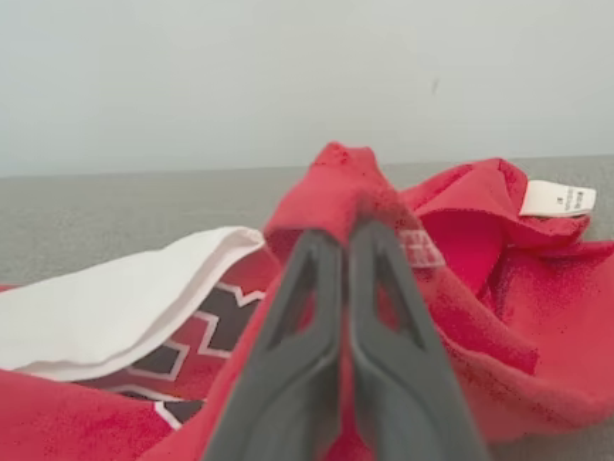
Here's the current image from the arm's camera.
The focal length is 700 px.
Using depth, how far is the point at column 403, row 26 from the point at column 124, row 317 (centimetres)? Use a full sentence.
The real-world distance between the point at column 403, row 26 and the point at column 124, row 317 is approximately 38.5 cm.

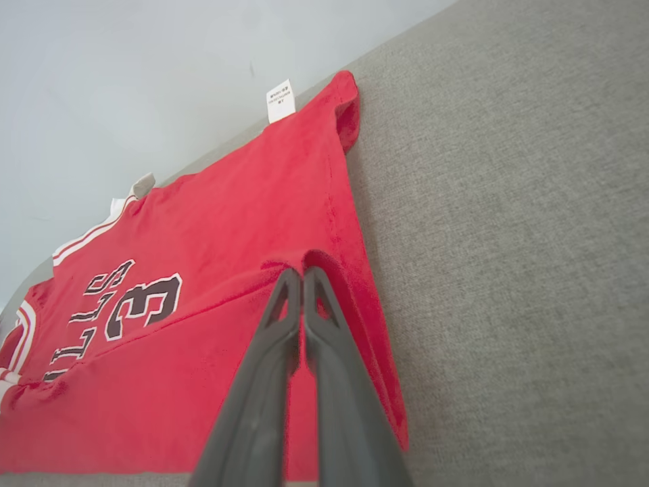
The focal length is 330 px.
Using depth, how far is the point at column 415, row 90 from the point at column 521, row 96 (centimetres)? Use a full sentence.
The real-world distance between the point at column 415, row 90 and the point at column 521, row 96 is approximately 7.0 cm.

